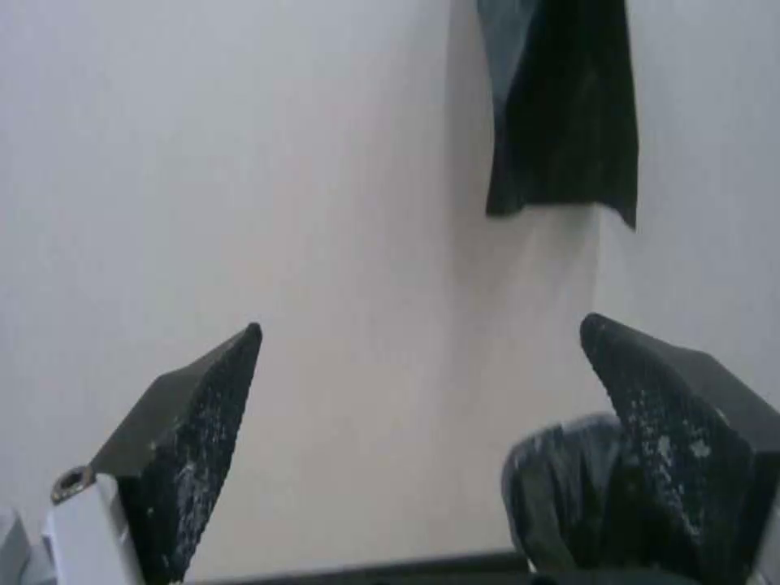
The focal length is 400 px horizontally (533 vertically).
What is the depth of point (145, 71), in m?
0.379
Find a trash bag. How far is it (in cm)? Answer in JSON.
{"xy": [559, 55], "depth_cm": 33.2}
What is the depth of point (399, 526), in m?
0.520
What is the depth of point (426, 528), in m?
0.525
